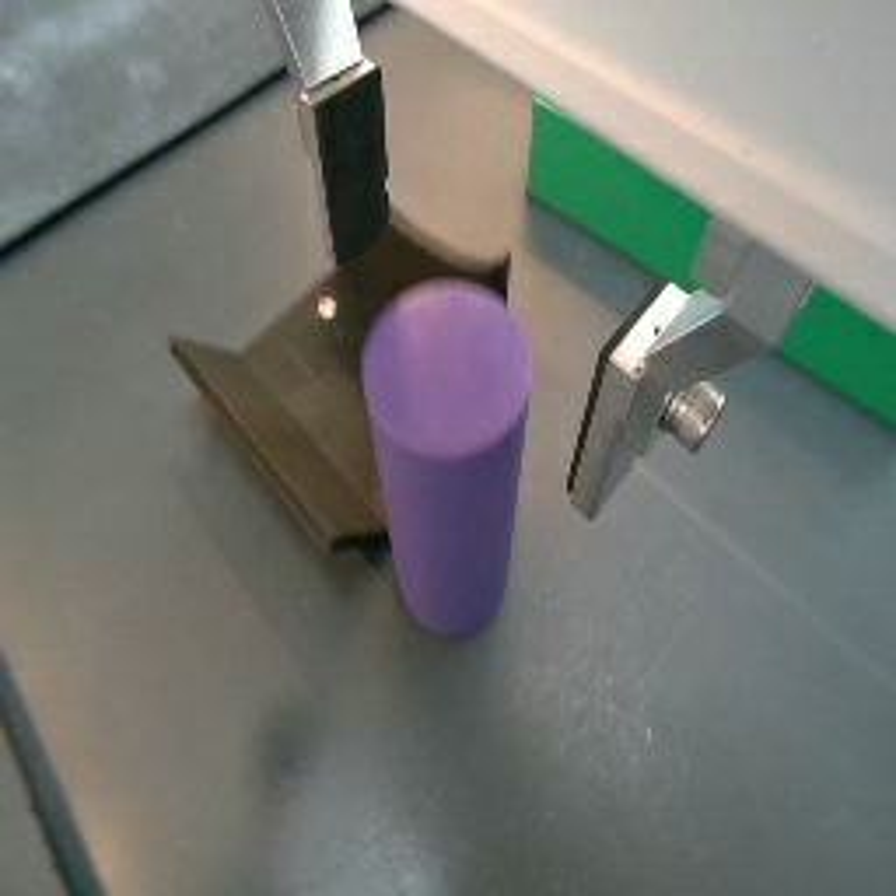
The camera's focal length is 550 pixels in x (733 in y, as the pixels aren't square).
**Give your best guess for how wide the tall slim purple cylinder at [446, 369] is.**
Roughly 4.3 cm.

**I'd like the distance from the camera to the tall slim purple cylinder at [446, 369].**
It's about 15.9 cm away.

